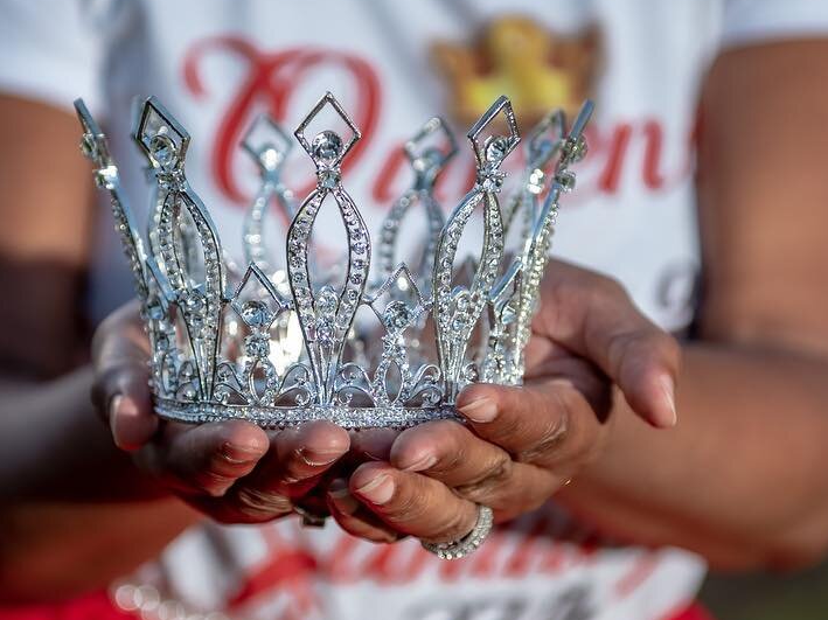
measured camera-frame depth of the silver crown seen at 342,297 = 95.6 centimeters
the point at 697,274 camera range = 111.2 centimeters
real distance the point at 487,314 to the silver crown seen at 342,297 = 5.0 centimeters
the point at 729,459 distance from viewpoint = 99.3 centimeters
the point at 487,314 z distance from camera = 94.7 centimeters
